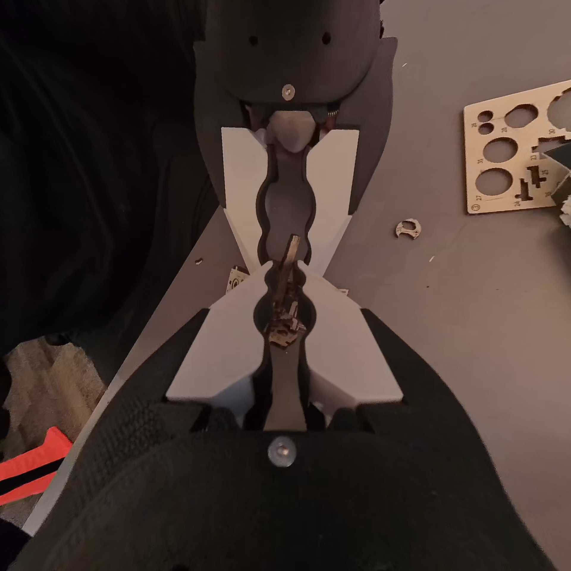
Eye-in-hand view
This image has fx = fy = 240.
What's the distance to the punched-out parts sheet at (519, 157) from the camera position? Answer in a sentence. The punched-out parts sheet at (519, 157) appears at a camera distance of 0.169 meters.
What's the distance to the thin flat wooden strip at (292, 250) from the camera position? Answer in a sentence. The thin flat wooden strip at (292, 250) appears at a camera distance of 0.148 meters.
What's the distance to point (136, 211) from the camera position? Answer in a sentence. Point (136, 211) appears at a camera distance of 0.274 meters.
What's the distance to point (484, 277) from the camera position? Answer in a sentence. Point (484, 277) appears at a camera distance of 0.170 meters.
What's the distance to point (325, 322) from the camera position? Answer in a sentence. Point (325, 322) appears at a camera distance of 0.088 meters.
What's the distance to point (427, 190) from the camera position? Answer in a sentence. Point (427, 190) appears at a camera distance of 0.194 meters.
